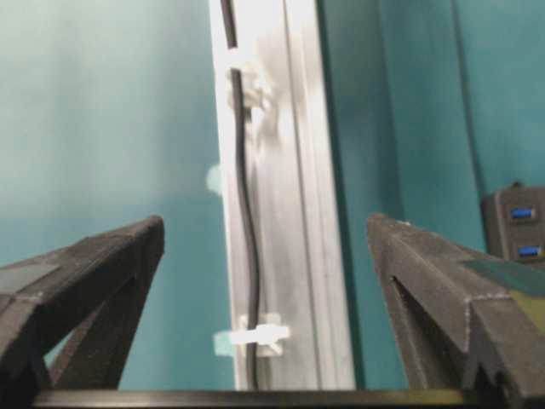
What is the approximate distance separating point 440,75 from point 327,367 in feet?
0.61

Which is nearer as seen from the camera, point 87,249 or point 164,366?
point 87,249

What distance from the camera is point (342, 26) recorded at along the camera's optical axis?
0.34 metres

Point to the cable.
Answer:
[247,221]

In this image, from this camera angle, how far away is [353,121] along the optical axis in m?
0.33

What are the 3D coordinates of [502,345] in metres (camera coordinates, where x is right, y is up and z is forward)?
(0.032, -0.018, 0.075)

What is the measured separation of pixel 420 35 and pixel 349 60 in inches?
1.88

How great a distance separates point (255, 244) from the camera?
294mm

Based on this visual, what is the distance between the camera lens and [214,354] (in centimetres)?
30.4

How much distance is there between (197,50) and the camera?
0.34 m

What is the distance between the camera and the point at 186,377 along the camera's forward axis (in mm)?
301

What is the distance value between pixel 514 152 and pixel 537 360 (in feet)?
0.94

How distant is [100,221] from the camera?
1.039ft

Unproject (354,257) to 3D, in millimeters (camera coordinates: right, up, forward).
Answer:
(49, -25, 314)

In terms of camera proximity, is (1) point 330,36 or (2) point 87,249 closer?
(2) point 87,249

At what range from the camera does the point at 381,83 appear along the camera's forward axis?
0.33m

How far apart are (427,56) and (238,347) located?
206 mm
